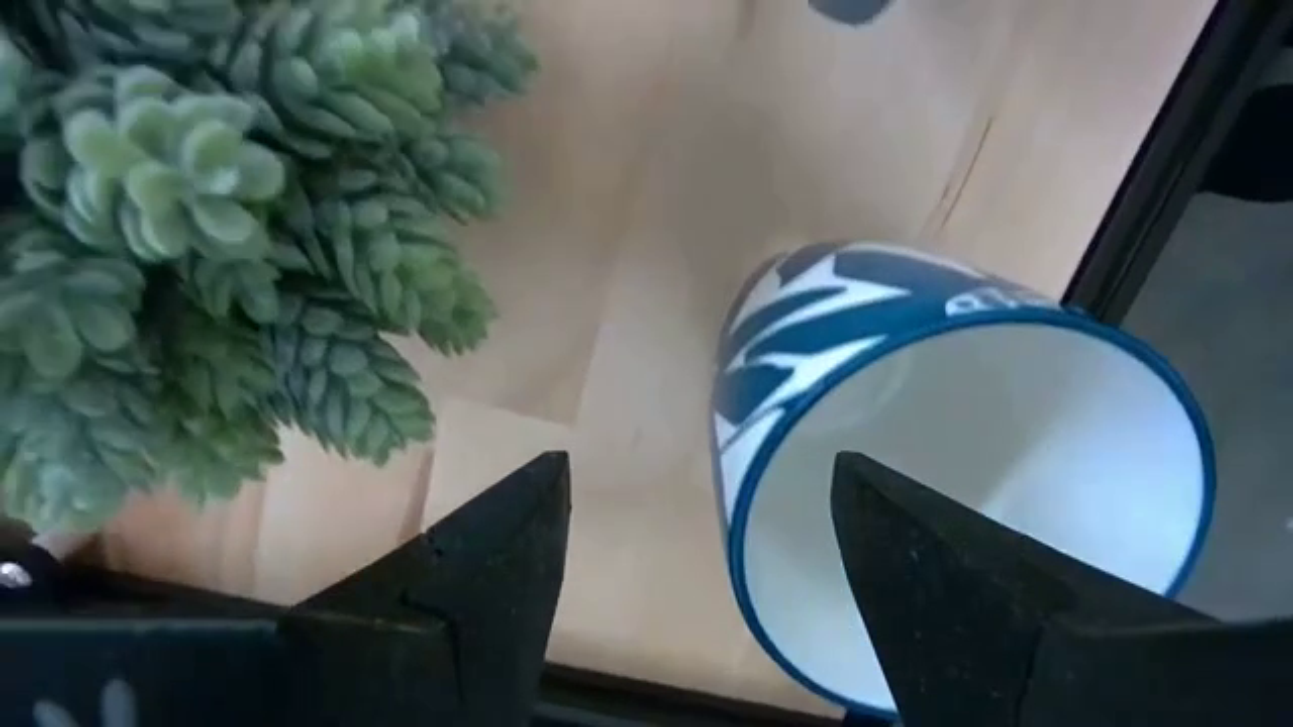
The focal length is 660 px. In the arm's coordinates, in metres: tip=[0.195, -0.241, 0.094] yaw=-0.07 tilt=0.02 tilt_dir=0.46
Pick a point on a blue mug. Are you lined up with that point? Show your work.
Blue mug: pixel (837, 380)
Spot straight below the gripper: (705, 455)
Offset right in the picture ≈ 0.019 m
Offset up in the picture ≈ 0.018 m
Picture right, in the arm's axes = (cos(yaw), sin(yaw)) = (cos(-0.07), sin(-0.07)) = (0.998, -0.070)
Picture up, in the arm's axes = (-sin(yaw), cos(yaw)) = (0.070, 0.998)
Move = offset right × picture right + offset up × picture up = 0.019 × (0.998, -0.070) + 0.018 × (0.070, 0.998) = (0.020, 0.017) m
New position = tip + move = (0.195, -0.241) + (0.020, 0.017) = (0.215, -0.224) m
Distance to move = √(0.020² + 0.017²) = 0.026 m
Lined up (within 0.02 m)? 0.026 ≥ 0.02, so no
